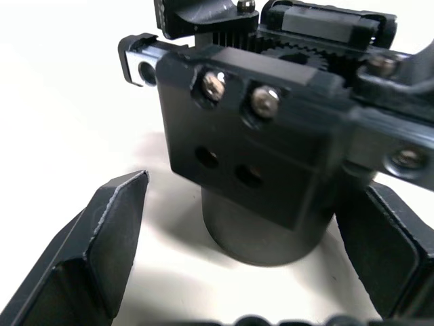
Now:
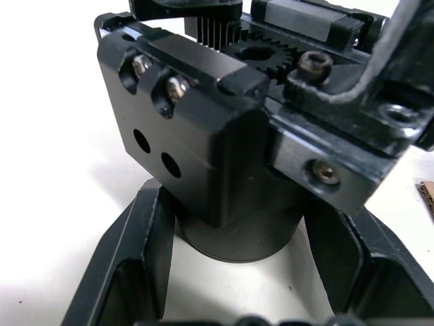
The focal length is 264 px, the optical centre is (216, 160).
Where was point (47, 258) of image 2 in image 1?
hidden
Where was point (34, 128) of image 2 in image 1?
[53, 155]
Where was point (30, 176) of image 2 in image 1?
[62, 204]
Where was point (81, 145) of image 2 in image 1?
[106, 167]
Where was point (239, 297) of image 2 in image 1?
[299, 290]
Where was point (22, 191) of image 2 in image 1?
[58, 219]
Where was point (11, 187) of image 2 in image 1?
[45, 217]
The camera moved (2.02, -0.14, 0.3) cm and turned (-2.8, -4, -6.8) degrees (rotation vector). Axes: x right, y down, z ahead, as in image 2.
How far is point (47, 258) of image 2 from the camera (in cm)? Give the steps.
Same point in image 1: hidden, so can't triangulate
Estimated depth: about 8.3 cm
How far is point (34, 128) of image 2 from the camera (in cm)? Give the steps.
Same point in image 1: (53, 155)
Lens distortion: small
With the camera's turn undone = (53, 155) rotated by (2.8, 4, 6.8) degrees = (79, 125)
Parallax in x = 79 - 34 = 45 px
Pixels from centre = 79 - 216 = -137 px
Depth = (focal length * move right - pixels from centre * move ahead) / parallax = (264 * 2.02 - (-137) * 0.3) / 45 = (533.28 - (-41.1)) / 45 = 574.38 / 45 = 12.8 cm
